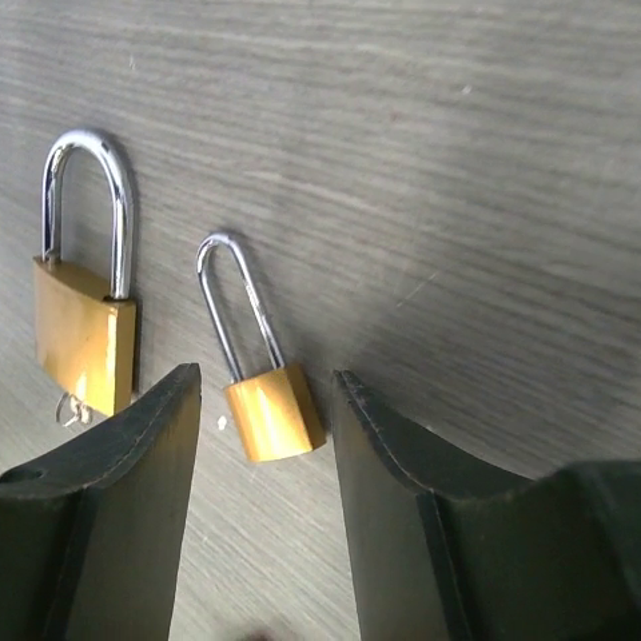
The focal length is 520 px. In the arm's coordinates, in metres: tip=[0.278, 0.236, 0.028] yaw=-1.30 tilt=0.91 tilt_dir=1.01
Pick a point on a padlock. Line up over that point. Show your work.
Padlock: pixel (273, 407)
Where the gripper would land: (282, 375)
Error right in the image ≈ -0.002 m
Error up in the image ≈ -0.010 m
Image right, in the arm's axes = (cos(yaw), sin(yaw)) = (cos(-1.30), sin(-1.30)) = (0.267, -0.964)
Image up, in the arm's axes = (-sin(yaw), cos(yaw)) = (0.964, 0.267)
Move = error right * image right + error up * image up = -0.002 * (0.267, -0.964) + (-0.010) * (0.964, 0.267) = (-0.010, -0.001) m
Target = tip + move = (0.278, 0.236) + (-0.010, -0.001) = (0.268, 0.235) m
Length of the move = sqrt((-0.010)^2 + (-0.001)^2) = 0.010 m
Lined up before the move (within 0.02 m)? 0.010 < 0.02, so yes
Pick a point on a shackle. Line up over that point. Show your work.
Shackle: pixel (91, 140)
Where the gripper would land: (282, 375)
Error right in the image ≈ -0.089 m
Error up in the image ≈ 0.070 m
Image right, in the arm's axes = (cos(yaw), sin(yaw)) = (cos(-1.30), sin(-1.30)) = (0.267, -0.964)
Image up, in the arm's axes = (-sin(yaw), cos(yaw)) = (0.964, 0.267)
Move = error right * image right + error up * image up = -0.089 * (0.267, -0.964) + 0.070 * (0.964, 0.267) = (0.044, 0.104) m
Target = tip + move = (0.278, 0.236) + (0.044, 0.104) = (0.322, 0.340) m
Length of the move = sqrt(0.044^2 + 0.104^2) = 0.113 m
Lined up before the move (within 0.02 m)? 0.113 >= 0.02, so no
